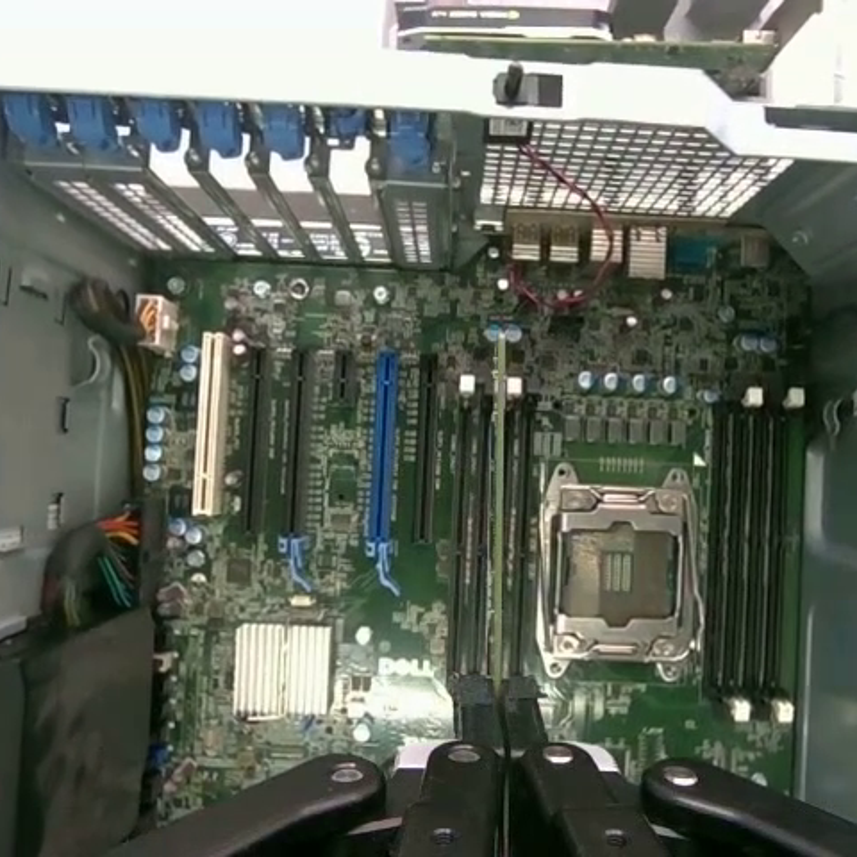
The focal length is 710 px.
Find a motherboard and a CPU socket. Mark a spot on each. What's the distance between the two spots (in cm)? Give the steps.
Motherboard: pixel (429, 481), depth ~ 33.4 cm
CPU socket: pixel (618, 590), depth ~ 33.8 cm
Gap in the image plane ~ 10.5 cm
Depth gap = 33.8 - 33.4 = 0.4 cm
Straight-line distance = sqrt(gap in the image plane**2 + depth gap**2) = sqrt(10.5**2 + 0.4**2) = 10.5 cm
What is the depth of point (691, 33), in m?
0.365
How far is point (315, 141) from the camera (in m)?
0.234
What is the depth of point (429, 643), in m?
0.338
